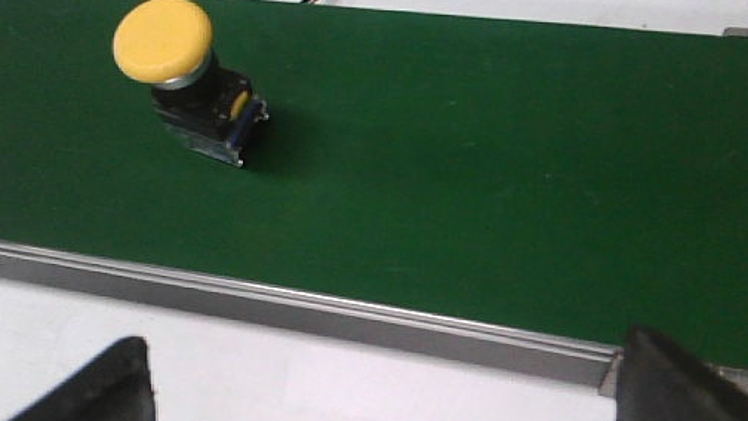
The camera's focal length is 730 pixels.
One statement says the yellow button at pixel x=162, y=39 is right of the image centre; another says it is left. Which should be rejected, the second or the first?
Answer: The first.
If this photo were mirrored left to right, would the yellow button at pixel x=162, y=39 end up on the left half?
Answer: No.
